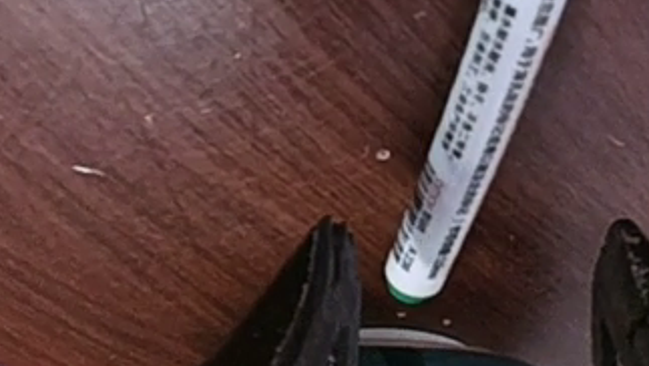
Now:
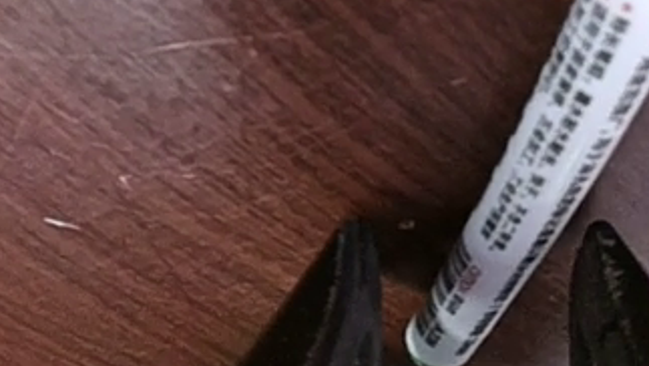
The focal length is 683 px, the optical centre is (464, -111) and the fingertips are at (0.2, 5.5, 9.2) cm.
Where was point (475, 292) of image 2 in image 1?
[440, 206]
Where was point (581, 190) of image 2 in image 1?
[518, 97]
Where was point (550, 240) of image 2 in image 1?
[498, 147]
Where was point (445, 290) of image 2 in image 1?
[415, 209]
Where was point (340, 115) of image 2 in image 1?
[329, 47]
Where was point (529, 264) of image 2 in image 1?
[483, 173]
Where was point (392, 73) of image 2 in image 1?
[369, 7]
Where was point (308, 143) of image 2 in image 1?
[303, 74]
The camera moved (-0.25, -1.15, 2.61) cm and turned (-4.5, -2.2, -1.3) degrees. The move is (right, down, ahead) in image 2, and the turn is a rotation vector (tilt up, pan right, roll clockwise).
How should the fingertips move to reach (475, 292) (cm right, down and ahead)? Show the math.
Same point in image 1: (440, 206)
Lens distortion: too large to triangulate
Estimated depth: about 8.4 cm
Right of the camera: about 0.2 cm
Down from the camera: about 5.6 cm
Offset = (right, down, depth) - fingertips = (0.2, 5.6, 8.4) - (0.2, 5.5, 9.2) = (0.0, 0.1, -0.8) cm
Between the fingers? yes
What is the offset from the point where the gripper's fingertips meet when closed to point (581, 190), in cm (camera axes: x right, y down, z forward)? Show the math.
Same point in image 1: (518, 97)
Lens distortion: too large to triangulate
Estimated depth: about 7.4 cm
Right of the camera: about 1.4 cm
Down from the camera: about 3.5 cm
Offset = (right, down, depth) - fingertips = (1.4, 3.5, 7.4) - (0.2, 5.5, 9.2) = (1.2, -2.0, -1.8) cm
Between the fingers? no
